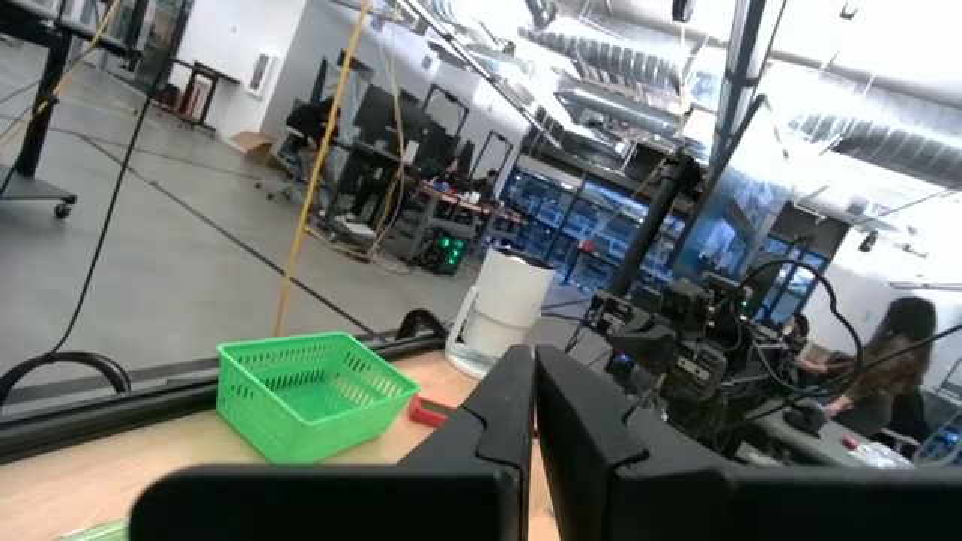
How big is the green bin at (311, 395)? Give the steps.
Physical size: about 17.1 cm
Edges: (217, 407), (419, 388)
Size in pixels = sqrt((419 - 217)^2 + (407 - 388)^2) = 203 px
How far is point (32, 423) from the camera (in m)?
0.289
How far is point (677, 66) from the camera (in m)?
3.676
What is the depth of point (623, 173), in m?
4.469
